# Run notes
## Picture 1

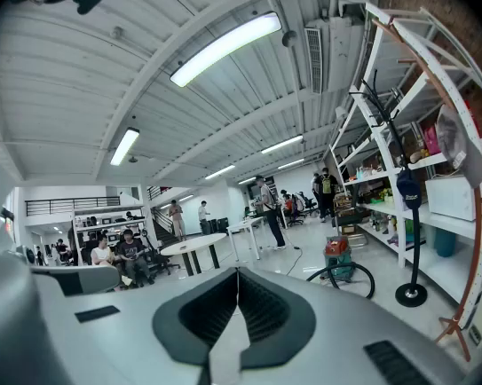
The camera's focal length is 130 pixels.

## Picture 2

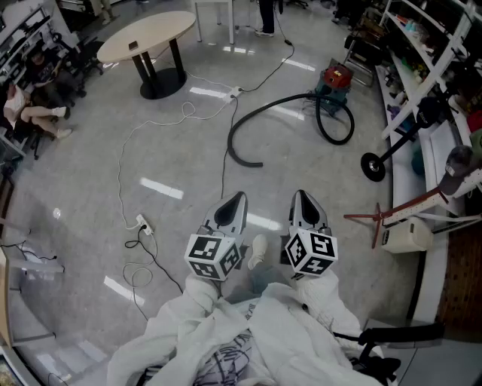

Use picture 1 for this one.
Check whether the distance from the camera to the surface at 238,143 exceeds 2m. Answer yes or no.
Yes.
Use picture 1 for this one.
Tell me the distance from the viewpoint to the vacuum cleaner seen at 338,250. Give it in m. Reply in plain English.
That's 1.21m.
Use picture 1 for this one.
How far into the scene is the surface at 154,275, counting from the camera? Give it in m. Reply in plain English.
2.58m from the camera.
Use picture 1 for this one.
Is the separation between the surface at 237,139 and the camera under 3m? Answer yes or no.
No.
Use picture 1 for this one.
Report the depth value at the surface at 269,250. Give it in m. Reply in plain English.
Depth: 2.99m.
